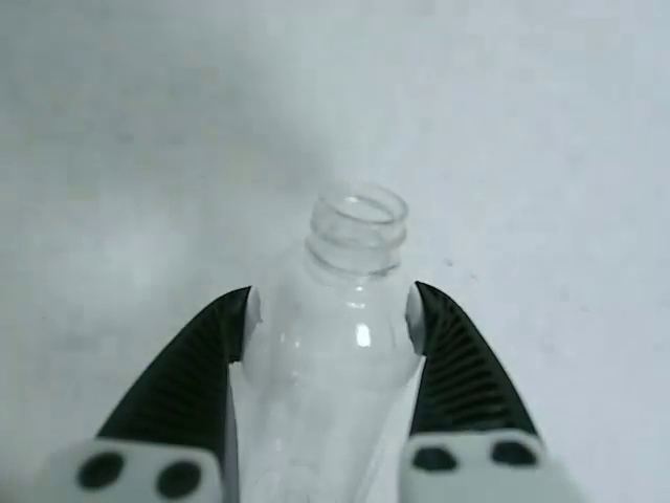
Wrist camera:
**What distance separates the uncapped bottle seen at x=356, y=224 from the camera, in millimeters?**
154 mm.

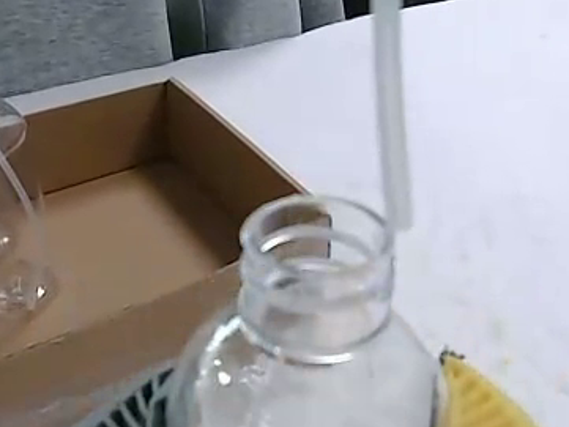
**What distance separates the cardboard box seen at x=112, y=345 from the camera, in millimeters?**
266 mm.

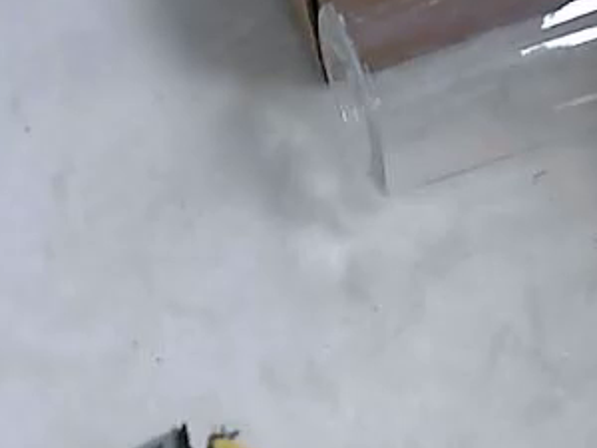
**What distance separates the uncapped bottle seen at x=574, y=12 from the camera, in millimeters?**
222 mm.

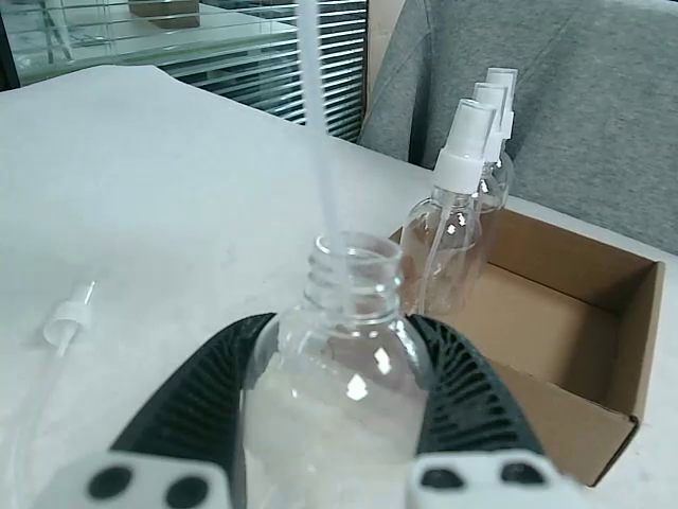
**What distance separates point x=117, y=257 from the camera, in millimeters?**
334 mm.

